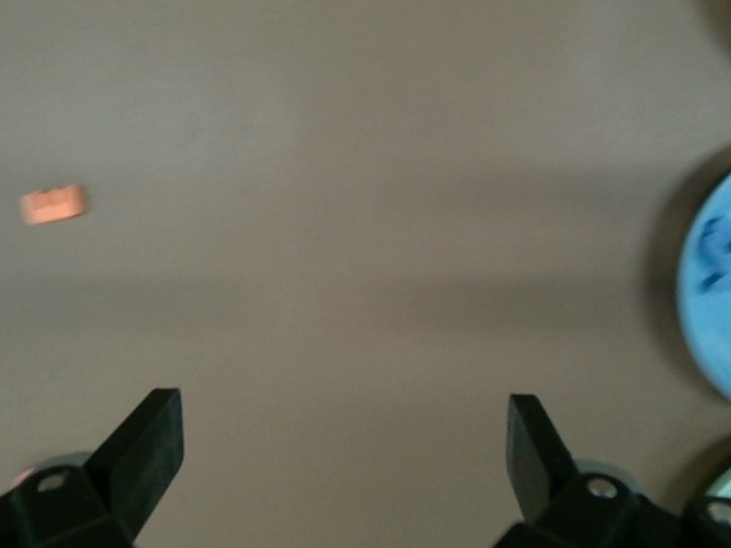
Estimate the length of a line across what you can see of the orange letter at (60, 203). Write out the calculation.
True size: about 4.4 cm
Endpoints: (22, 210), (87, 199)
Size in pixels = sqrt((87 - 22)^2 + (210 - 199)^2) = 66 px
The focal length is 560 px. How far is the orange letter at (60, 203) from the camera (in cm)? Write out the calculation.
Depth = focal length * true size / size in pixels = 560 * 4.4 / 66 = 37.3 cm
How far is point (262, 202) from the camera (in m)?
0.38
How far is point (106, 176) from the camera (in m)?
0.37
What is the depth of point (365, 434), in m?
0.39
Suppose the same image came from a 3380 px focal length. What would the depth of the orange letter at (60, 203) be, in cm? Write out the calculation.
Depth = focal length * true size / size in pixels = 3380 * 4.4 / 66 = 225.3 cm
